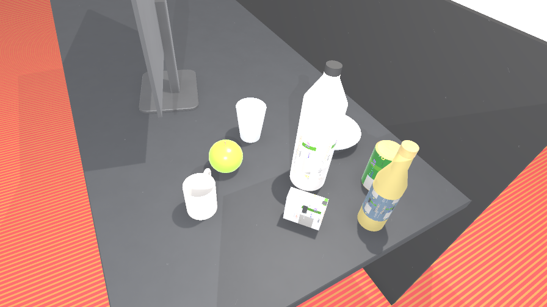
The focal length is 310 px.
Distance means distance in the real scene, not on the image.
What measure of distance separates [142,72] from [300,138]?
0.68 metres

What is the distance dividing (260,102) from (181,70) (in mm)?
396

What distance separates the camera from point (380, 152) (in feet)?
2.26

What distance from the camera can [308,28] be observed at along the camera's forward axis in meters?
1.35

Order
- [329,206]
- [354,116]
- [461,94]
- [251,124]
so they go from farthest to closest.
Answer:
[354,116], [461,94], [251,124], [329,206]

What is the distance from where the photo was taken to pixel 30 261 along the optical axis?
1.44 metres

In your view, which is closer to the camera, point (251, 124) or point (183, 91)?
point (251, 124)

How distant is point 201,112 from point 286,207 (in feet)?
1.42

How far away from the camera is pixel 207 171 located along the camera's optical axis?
0.68 metres

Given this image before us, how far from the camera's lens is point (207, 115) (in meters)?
0.92

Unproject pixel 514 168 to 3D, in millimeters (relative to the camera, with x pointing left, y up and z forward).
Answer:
(-607, -38, 787)

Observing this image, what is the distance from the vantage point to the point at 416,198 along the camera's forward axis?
29.95 inches

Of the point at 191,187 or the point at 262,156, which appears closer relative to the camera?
the point at 191,187

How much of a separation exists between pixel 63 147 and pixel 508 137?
2.23 metres

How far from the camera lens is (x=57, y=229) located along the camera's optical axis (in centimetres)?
156.8

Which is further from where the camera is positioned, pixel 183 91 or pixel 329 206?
pixel 183 91

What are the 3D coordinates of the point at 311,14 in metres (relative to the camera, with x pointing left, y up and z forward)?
(-0.157, 0.582, 1.307)

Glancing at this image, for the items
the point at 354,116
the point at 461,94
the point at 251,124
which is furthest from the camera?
the point at 354,116

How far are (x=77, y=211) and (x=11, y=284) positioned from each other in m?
0.40

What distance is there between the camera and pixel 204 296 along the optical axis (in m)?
0.56

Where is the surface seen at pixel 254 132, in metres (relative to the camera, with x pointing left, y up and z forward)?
(0.049, 0.055, 0.823)

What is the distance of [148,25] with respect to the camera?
62.7 centimetres

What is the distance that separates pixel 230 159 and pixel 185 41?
28.54 inches
